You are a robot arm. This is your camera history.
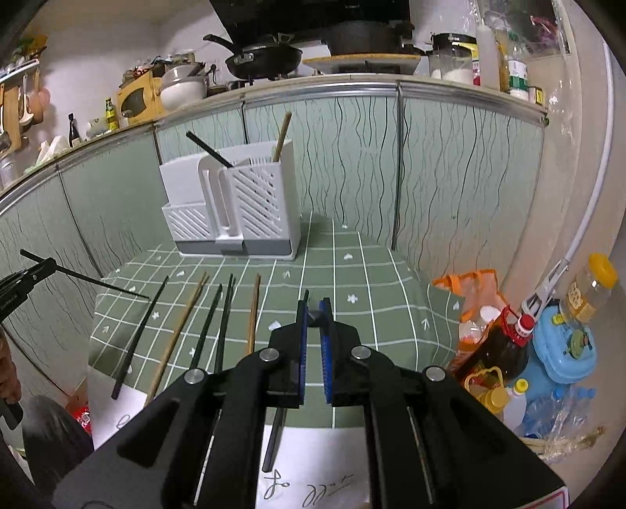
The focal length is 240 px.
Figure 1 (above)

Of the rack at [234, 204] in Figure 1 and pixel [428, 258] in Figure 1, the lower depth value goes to the rack at [234, 204] in Figure 1.
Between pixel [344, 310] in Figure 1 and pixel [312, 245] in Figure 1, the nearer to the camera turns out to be pixel [344, 310] in Figure 1.
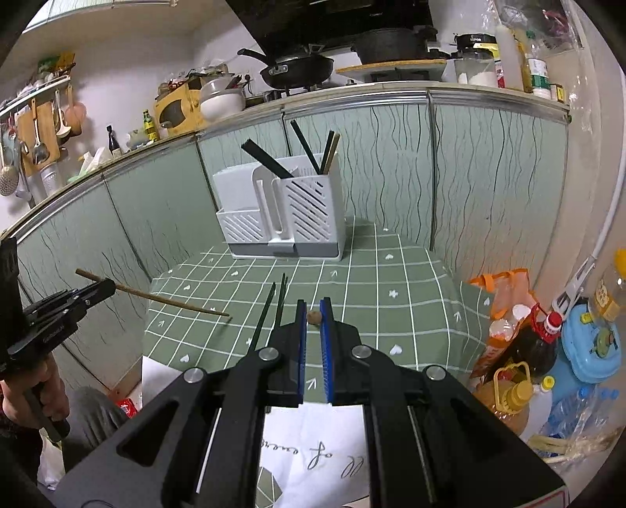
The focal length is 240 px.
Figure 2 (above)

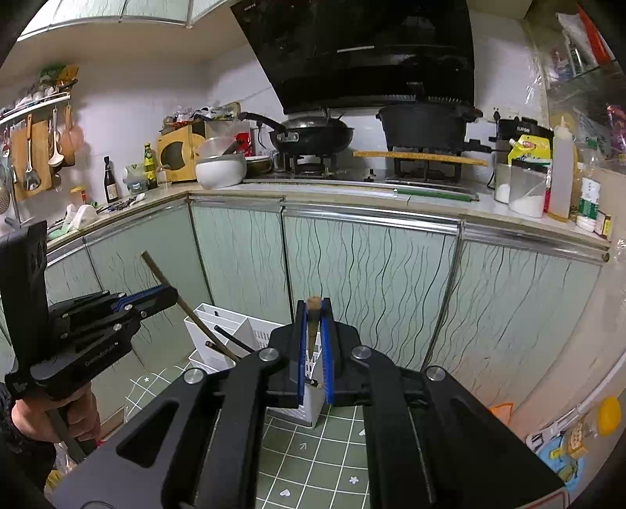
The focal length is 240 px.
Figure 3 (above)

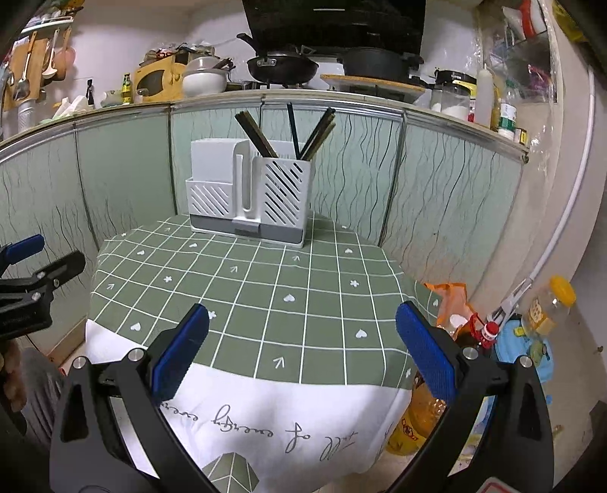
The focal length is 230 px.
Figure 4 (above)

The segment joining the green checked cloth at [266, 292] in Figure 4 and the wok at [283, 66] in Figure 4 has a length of 35.2 inches.
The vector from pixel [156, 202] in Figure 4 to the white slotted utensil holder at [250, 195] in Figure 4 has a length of 28.6 inches.
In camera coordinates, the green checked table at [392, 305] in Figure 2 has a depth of 12.9 inches.
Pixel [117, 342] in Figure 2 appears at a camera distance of 24.6 inches.
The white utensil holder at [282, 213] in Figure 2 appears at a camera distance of 16.6 inches.
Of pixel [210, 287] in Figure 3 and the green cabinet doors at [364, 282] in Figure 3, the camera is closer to the green cabinet doors at [364, 282] in Figure 3.
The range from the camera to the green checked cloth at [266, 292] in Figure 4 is 12.8 inches.
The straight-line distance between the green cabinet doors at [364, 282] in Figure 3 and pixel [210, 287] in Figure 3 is 28.3 inches.
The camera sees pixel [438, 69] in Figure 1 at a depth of 18.9 inches.
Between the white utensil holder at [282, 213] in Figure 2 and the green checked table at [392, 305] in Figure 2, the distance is 9.5 inches.
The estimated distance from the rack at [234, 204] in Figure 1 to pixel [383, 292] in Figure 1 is 10.1 inches.
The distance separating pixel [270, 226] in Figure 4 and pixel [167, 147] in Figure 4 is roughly 30.4 inches.
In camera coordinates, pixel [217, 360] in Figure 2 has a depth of 11.5 inches.
